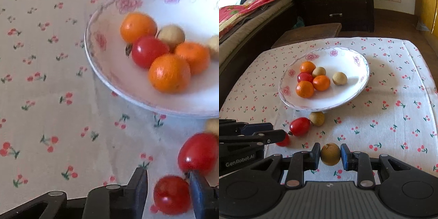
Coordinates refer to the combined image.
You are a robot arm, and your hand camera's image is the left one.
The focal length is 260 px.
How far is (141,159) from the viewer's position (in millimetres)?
206

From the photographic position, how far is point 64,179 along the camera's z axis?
0.199m

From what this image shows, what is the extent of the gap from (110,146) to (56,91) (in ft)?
0.248

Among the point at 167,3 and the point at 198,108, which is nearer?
the point at 198,108

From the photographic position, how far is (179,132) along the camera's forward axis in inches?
8.51

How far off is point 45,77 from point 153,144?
0.407 feet

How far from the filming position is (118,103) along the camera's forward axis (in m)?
0.235

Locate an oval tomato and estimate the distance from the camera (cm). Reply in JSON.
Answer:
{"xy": [198, 152], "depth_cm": 18.1}

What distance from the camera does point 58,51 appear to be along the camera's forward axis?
0.904 feet

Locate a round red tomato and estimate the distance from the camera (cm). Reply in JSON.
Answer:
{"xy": [171, 194], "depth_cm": 16.4}

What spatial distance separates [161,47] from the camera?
0.227 meters

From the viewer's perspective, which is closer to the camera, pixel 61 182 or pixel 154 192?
pixel 154 192

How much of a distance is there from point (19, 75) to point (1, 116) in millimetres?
49

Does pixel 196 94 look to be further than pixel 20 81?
No

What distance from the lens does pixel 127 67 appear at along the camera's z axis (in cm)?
24.2

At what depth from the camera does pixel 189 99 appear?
8.80 inches

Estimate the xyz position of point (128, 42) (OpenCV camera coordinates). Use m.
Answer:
(0.018, -0.066, 0.254)

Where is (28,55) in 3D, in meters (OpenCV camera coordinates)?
(-0.091, -0.057, 0.275)

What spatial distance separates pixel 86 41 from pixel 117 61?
0.035 meters
